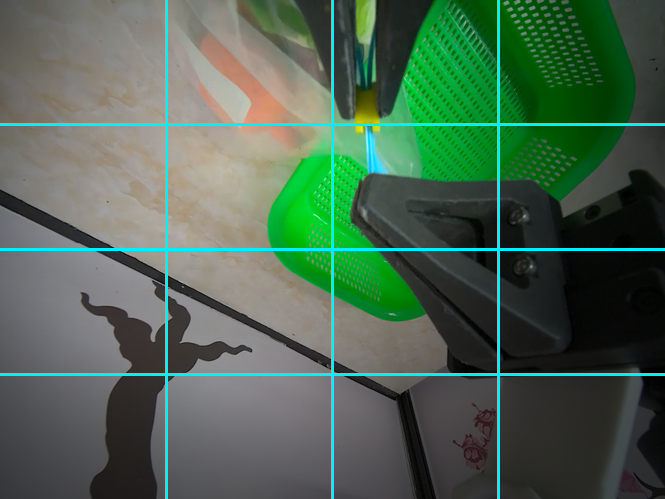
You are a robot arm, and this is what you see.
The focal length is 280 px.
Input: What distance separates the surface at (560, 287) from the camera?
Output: I'd say 8.7 cm.
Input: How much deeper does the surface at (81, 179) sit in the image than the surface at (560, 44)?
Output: Around 12.6 cm deeper.
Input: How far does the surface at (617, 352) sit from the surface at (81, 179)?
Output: The distance is about 51.2 cm.
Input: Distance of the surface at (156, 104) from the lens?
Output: Depth: 34.4 cm.
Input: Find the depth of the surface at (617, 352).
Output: About 7.1 cm from the camera.
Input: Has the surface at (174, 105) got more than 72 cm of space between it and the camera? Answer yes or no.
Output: No
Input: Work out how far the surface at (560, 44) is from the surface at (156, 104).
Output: Looks like 43.1 cm.
